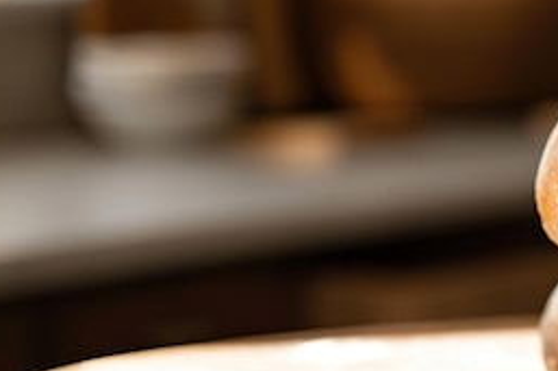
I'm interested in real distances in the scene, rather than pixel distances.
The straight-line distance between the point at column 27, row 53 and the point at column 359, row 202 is 0.5 m.
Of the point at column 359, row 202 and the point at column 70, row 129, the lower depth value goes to the point at column 359, row 202.
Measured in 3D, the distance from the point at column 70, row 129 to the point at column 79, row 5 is 0.1 m.
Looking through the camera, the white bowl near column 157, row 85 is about 2.6 m away.
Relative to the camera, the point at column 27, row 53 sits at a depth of 2.6 m.
